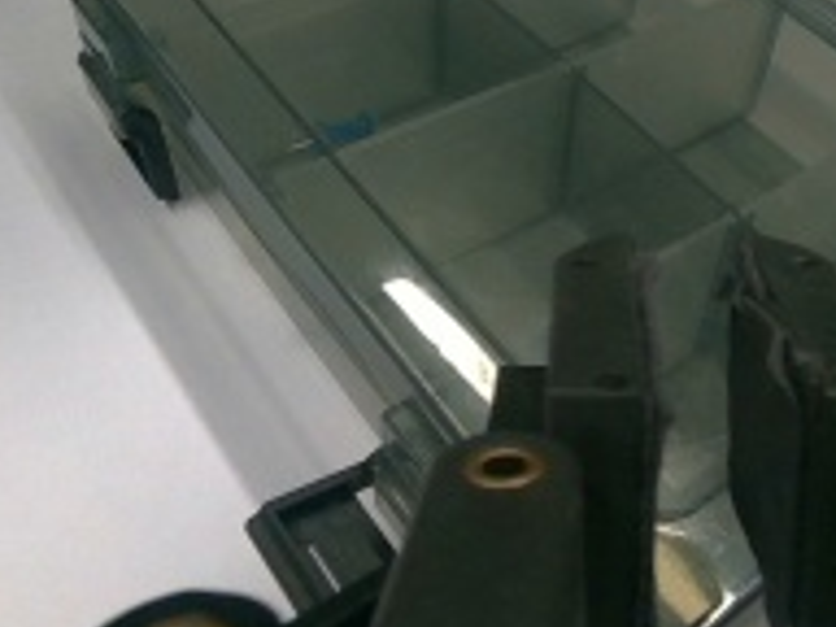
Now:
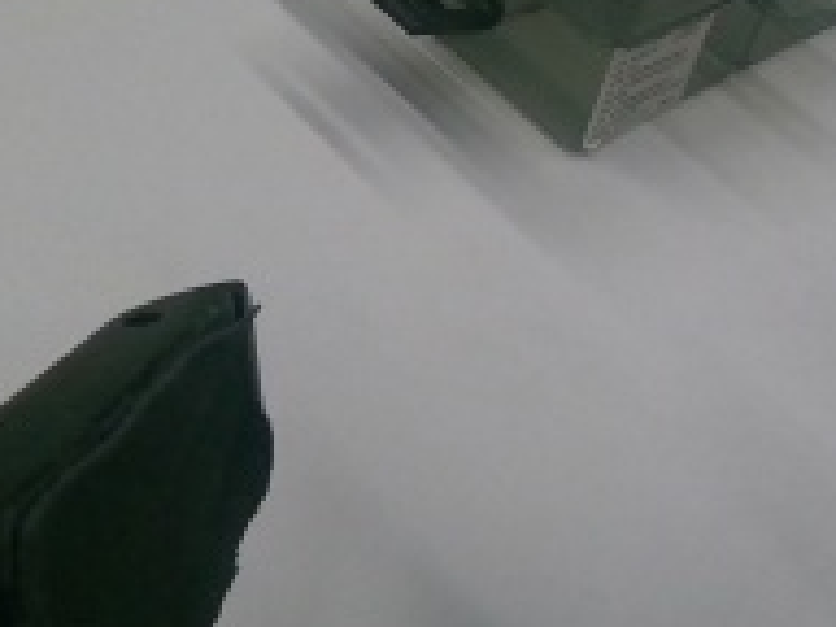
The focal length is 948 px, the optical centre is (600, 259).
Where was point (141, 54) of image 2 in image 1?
[30, 600]
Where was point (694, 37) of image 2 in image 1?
hidden
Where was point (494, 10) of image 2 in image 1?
hidden
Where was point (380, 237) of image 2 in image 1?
out of view
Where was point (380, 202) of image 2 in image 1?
out of view
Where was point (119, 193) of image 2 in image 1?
out of view
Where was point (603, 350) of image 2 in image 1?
out of view
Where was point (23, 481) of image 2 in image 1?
on the gripper
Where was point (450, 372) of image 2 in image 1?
out of view
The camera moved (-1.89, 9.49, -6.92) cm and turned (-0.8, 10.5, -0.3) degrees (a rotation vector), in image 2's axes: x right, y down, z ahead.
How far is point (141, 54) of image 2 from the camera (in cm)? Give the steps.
In image 1: (30, 600)
Lens distortion: small
Without the rotation = (30, 600) rotated by (0.8, -10.5, 0.3) degrees = (-237, 629)
Disparity in y = 629 − 54 = 575 px
Pixels from centre = 629 − 259 = 370 px
Depth = (focal length × move down − pixels from centre × move ahead) ÷ disparity = (948 × 9.49 − 370 × (-6.92)) ÷ 575 = (8996.52 − (-2560.4)) ÷ 575 = 11556.92 ÷ 575 = 20.1 cm
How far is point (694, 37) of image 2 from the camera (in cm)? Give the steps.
In image 1: hidden, so can't triangulate
Estimated depth ≈ 21.1 cm
